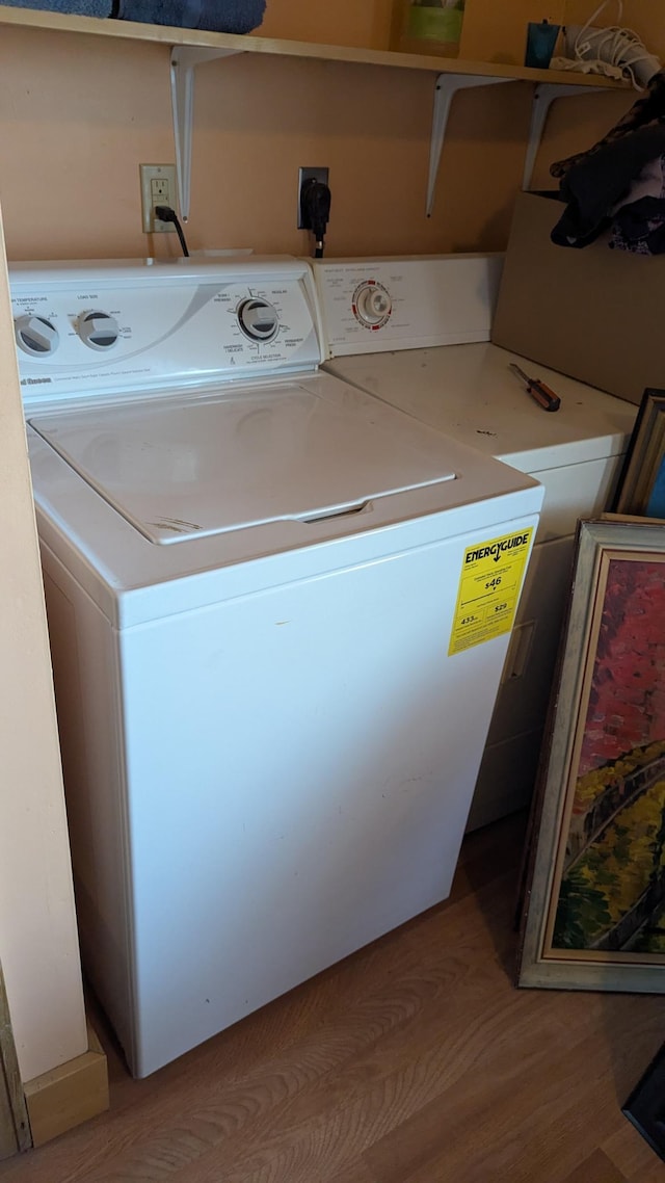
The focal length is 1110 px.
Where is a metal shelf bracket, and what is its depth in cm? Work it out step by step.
Position in the image: (186, 111)
Opposite edges: (182, 220), (192, 46)
Apparent span = √((192 - 182)² + (220 - 46)²) = 174 px
Physical span ≈ 30.6 cm
Depth = focal length · physical span / apparent span = 1110 · 30.6 / 174 = 195.2 cm
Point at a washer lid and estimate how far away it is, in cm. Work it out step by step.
Position in the image: (244, 456)
Opposite edges: (67, 461), (443, 450)
Apparent span = √((443 - 67)² + (461 - 450)²) = 376 px
Physical span ≈ 55.5 cm
Depth = focal length · physical span / apparent span = 1110 · 55.5 / 376 = 163.8 cm
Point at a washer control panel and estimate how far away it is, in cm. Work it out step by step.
Position in the image: (159, 325)
Opposite edges: (17, 333), (315, 315)
Apparent span = √((315 - 17)² + (333 - 315)²) = 299 px
Physical span ≈ 49.3 cm
Depth = focal length · physical span / apparent span = 1110 · 49.3 / 299 = 183.0 cm
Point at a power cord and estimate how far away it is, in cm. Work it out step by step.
Position in the image: (316, 212)
Opposite edges: (313, 177), (320, 258)
Apparent span = √((320 - 313)² + (258 - 177)²) = 81 px
Physical span ≈ 15.9 cm
Depth = focal length · physical span / apparent span = 1110 · 15.9 / 81 = 217.9 cm
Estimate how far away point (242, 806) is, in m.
1.59
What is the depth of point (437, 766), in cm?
184.4
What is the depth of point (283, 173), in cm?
213.6
